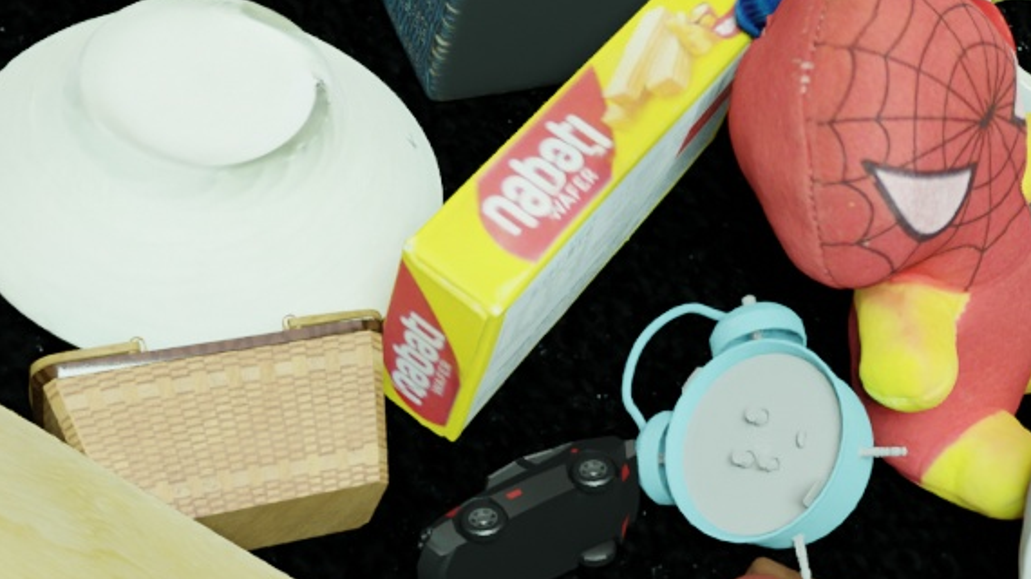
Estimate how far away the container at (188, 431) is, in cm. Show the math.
Endpoints: (37, 418), (384, 370)
Real size ≈ 11.7 cm
Size in pixels = sqrt((384 - 37)^2 + (418 - 370)^2) = 350 px
Focal length ≈ 1660 px
Depth = focal length * real size / size in pixels = 1660 * 11.7 / 350 = 55.5 cm
